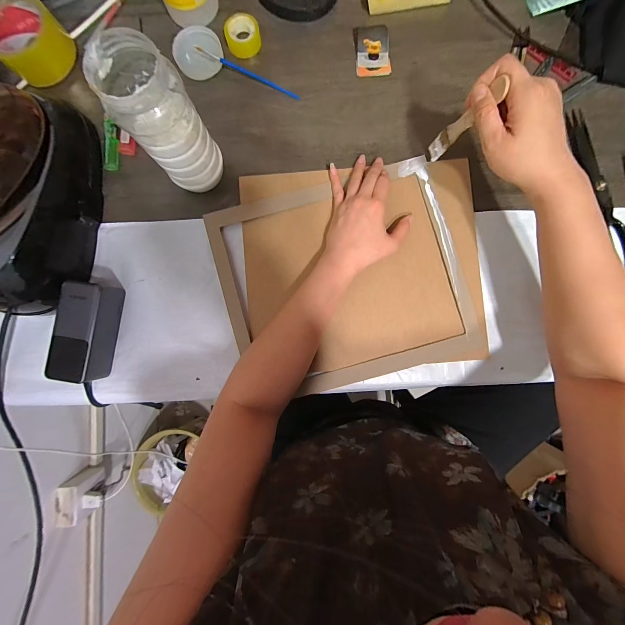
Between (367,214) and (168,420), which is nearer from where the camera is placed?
(367,214)

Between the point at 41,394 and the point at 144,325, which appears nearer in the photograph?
the point at 144,325

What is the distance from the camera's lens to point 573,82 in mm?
407

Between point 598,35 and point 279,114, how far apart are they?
476 millimetres

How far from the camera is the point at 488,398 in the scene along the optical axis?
50.3 cm

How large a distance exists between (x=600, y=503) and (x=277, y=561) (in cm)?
25.3

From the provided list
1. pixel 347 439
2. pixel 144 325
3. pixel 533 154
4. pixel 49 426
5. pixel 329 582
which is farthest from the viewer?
pixel 49 426

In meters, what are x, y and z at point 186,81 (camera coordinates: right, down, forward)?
(-0.191, -0.350, 0.421)

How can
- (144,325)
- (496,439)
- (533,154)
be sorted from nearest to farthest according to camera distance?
(533,154) → (144,325) → (496,439)

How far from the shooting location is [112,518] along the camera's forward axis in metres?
0.71

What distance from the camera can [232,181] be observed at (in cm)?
41.5

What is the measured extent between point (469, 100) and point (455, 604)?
1.384ft

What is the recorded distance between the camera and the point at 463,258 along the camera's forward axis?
395 mm

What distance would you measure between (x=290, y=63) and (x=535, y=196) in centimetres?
39.3

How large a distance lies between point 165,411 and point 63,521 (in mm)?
418

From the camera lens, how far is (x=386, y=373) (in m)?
0.40

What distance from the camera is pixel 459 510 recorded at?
23.3 cm

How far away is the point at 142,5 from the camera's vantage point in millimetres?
425

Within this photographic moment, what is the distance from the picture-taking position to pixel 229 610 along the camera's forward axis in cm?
17.2

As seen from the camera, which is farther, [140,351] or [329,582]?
[140,351]

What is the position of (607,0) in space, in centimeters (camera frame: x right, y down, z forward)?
(41.5, -43.9, 38.6)

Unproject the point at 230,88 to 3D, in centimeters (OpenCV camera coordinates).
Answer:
(-12.5, -34.1, 42.3)

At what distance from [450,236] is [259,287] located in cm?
28.4
